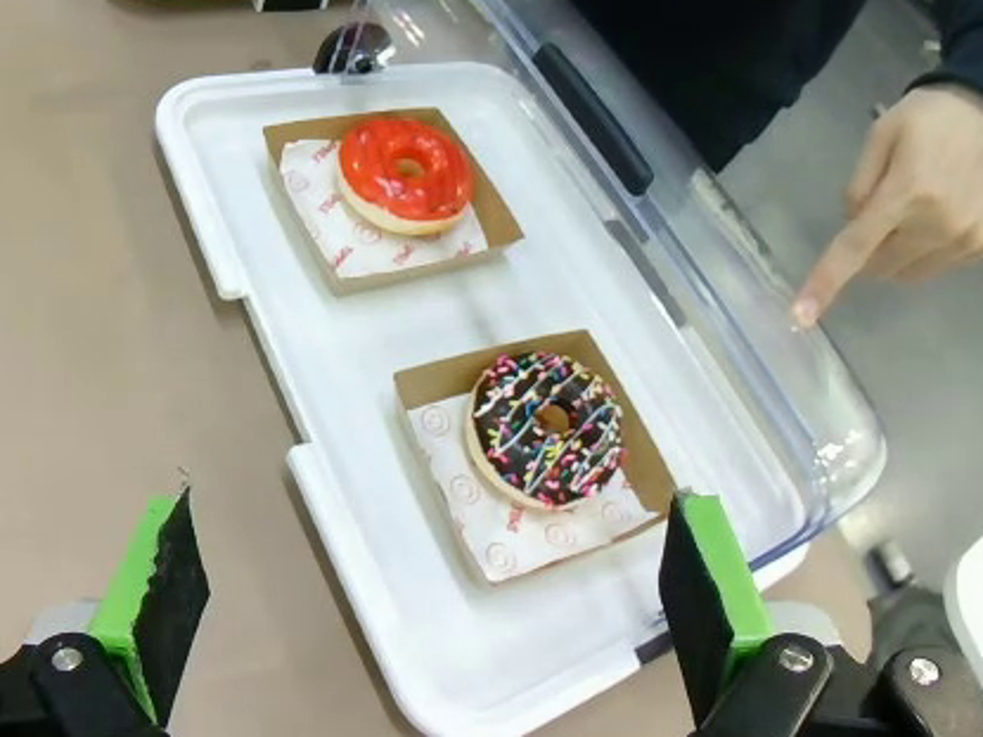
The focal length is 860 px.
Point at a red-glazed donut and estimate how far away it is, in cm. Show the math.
Location: (403, 174)
Opposite edges: (339, 176), (472, 176)
Size in pixels = 472 - 339 = 133 px
Actual size ≈ 9.1 cm
Depth = focal length * actual size / size in pixels = 860 * 9.1 / 133 = 58.8 cm
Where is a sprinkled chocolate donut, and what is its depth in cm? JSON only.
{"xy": [545, 418], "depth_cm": 48.1}
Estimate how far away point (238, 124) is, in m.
0.577
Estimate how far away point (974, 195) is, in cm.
34.6
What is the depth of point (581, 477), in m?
0.461
